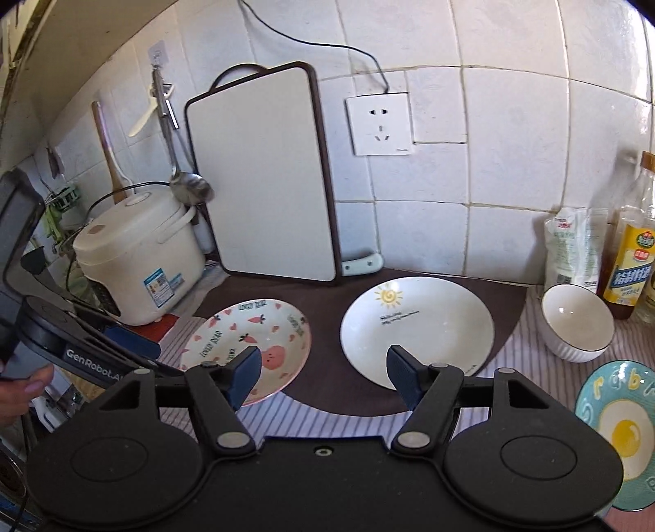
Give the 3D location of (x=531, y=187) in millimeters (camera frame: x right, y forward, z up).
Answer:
(296, 343, 138)

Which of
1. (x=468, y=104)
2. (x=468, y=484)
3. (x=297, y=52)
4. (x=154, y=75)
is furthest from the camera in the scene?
(x=154, y=75)

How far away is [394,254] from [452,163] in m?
0.19

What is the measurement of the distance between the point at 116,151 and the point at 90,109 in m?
0.18

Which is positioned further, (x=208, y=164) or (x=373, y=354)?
(x=208, y=164)

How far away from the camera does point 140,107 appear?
0.52 meters

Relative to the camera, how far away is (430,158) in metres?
0.39

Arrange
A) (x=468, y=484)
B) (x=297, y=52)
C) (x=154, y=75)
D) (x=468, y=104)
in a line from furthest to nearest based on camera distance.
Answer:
(x=154, y=75) > (x=297, y=52) > (x=468, y=104) > (x=468, y=484)

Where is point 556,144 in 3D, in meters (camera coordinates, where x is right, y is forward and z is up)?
(0.312, 0.286, 0.187)

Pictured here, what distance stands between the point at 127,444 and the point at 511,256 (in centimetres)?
51.2

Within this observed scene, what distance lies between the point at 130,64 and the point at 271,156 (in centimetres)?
46.5

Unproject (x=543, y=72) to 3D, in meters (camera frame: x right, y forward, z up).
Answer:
(0.275, 0.234, 0.265)

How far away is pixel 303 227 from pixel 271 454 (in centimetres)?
46.0

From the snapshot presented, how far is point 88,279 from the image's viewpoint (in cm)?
48.8

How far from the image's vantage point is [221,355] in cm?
44.3

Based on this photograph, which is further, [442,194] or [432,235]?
[432,235]

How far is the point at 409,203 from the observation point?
45.0 centimetres

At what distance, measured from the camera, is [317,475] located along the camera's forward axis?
49 millimetres

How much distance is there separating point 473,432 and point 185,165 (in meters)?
0.65

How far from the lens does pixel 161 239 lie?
0.51m

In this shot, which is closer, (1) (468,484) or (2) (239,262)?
(1) (468,484)

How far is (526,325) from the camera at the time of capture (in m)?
0.36

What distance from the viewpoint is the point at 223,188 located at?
1.722ft
